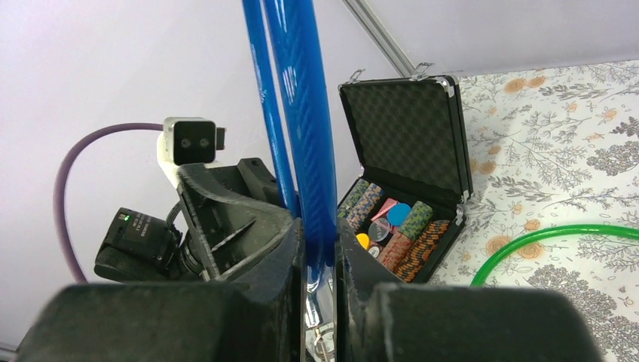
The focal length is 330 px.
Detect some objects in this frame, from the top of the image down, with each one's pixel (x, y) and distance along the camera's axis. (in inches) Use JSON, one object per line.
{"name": "black poker chip case", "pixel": [408, 135], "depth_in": 23.0}
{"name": "poker chip", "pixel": [420, 213], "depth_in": 22.6}
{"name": "poker chip", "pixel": [358, 214], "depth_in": 27.4}
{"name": "poker chip", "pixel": [396, 215], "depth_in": 25.1}
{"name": "poker chip", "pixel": [379, 231], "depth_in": 25.6}
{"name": "poker chip", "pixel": [420, 252], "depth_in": 21.1}

